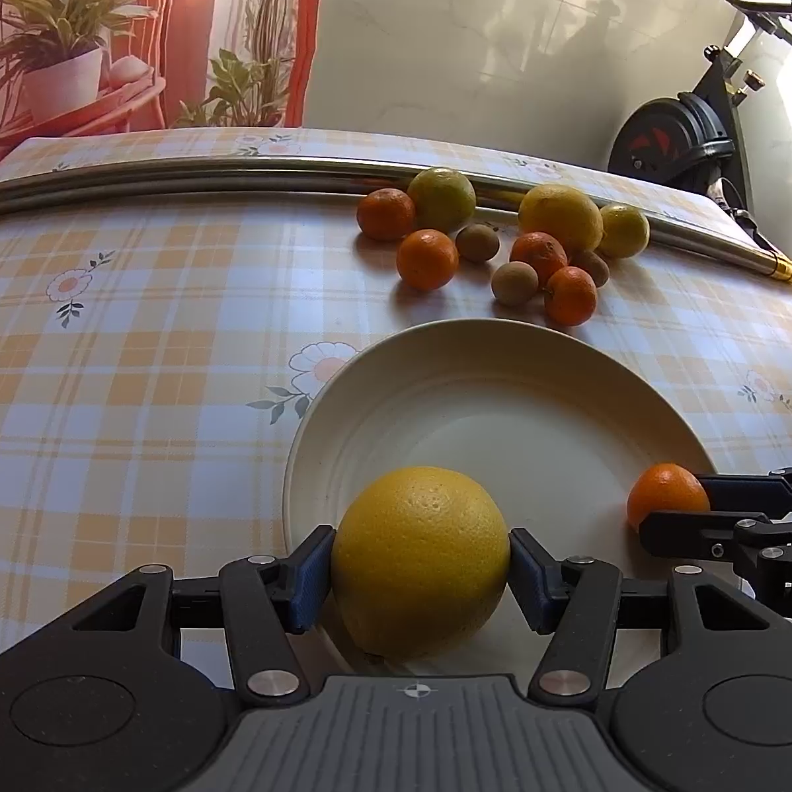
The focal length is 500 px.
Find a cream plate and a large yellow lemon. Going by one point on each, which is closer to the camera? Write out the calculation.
Cream plate: pixel (494, 384), depth ~ 24.0 cm
Large yellow lemon: pixel (422, 559), depth ~ 11.4 cm
Compare the depths: 11.4 < 24.0
Closer to the camera: large yellow lemon
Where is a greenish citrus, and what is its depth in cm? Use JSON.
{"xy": [443, 199], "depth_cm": 30.2}
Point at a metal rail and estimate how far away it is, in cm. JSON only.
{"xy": [164, 176], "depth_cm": 29.0}
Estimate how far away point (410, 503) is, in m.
0.122
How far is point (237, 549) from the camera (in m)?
0.173
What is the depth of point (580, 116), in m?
1.304
